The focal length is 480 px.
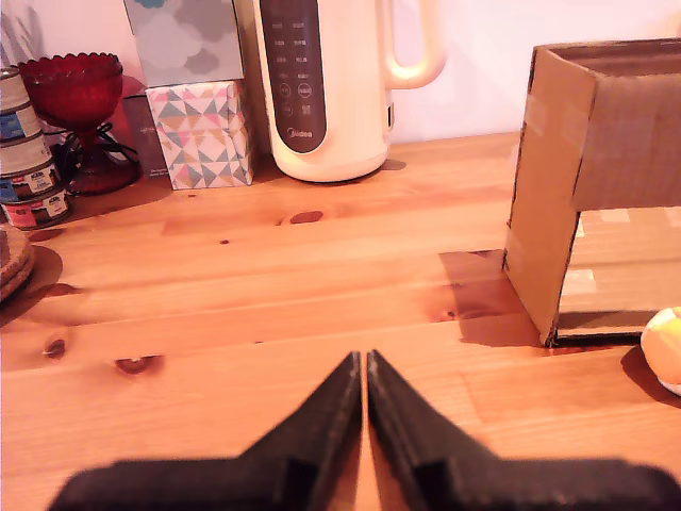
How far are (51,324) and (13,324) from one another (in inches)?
1.30

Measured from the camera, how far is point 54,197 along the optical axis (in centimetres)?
51.7

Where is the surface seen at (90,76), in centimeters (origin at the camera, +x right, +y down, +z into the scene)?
(-26.9, -19.5, 51.3)

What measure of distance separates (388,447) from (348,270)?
32.1 cm

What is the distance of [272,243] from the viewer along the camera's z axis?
1.506ft

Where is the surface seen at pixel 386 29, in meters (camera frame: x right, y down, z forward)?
(0.045, -0.239, 0.501)

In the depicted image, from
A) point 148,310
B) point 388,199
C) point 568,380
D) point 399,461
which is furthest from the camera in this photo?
point 388,199

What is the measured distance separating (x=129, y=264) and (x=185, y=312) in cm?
10.6

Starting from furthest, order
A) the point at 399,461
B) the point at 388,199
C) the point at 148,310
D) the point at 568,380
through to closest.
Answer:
the point at 388,199
the point at 148,310
the point at 568,380
the point at 399,461

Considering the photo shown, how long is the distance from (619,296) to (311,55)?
347 mm

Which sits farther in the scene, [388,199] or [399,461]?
[388,199]

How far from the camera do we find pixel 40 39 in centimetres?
59.6

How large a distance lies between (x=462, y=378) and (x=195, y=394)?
0.169 m

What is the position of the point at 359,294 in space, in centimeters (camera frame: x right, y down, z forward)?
(1.2, 2.8, 38.0)

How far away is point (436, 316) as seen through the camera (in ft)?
1.150

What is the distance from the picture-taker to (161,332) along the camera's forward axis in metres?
0.360

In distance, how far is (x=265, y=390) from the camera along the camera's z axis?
304mm

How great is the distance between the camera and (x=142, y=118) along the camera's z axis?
0.577 meters

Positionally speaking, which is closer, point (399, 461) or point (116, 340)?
point (399, 461)

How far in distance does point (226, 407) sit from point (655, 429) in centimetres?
24.4

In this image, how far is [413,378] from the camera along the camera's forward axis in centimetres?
30.3

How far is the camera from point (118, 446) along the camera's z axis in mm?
277

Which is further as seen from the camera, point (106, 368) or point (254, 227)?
point (254, 227)
